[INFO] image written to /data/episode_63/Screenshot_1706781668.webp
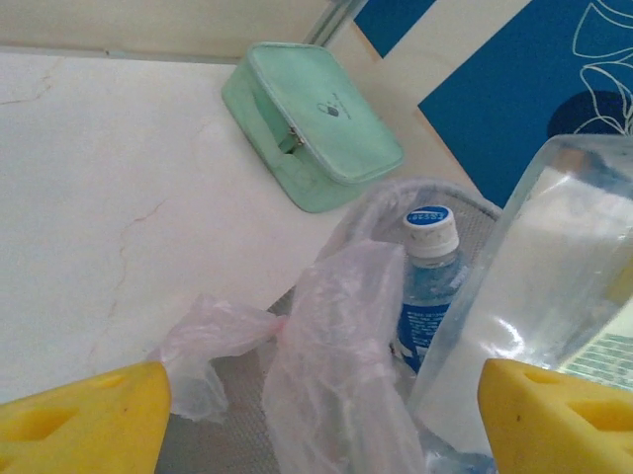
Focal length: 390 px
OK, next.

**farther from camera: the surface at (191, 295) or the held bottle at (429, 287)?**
The surface at (191, 295)

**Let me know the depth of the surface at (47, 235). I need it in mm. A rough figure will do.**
351 millimeters

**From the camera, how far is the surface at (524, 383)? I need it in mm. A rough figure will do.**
72 millimeters

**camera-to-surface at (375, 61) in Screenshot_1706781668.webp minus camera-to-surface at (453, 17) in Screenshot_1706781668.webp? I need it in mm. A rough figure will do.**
98 millimeters

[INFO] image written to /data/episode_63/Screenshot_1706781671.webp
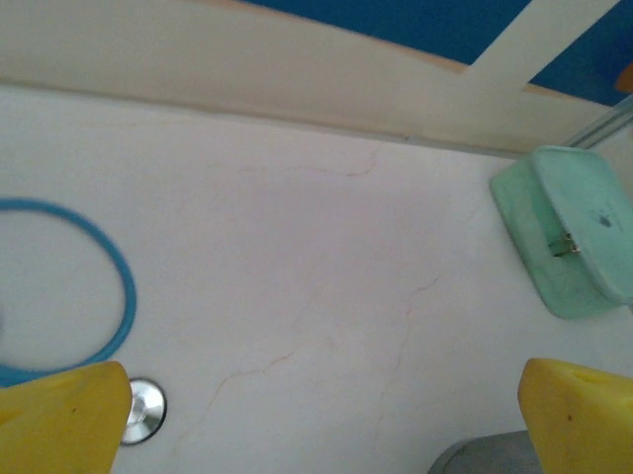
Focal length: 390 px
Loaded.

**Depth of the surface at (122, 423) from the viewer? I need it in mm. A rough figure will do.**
89 millimeters

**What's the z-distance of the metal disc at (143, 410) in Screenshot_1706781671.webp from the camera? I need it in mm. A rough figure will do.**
291 millimeters

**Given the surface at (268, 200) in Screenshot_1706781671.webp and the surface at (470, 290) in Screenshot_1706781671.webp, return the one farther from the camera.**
The surface at (470, 290) in Screenshot_1706781671.webp

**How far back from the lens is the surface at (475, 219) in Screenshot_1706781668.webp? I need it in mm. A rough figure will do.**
262 millimeters

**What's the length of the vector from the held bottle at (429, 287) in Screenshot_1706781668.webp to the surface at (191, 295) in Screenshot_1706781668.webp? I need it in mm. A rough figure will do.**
266 millimeters

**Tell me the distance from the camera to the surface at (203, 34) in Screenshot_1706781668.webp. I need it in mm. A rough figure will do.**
609 millimeters

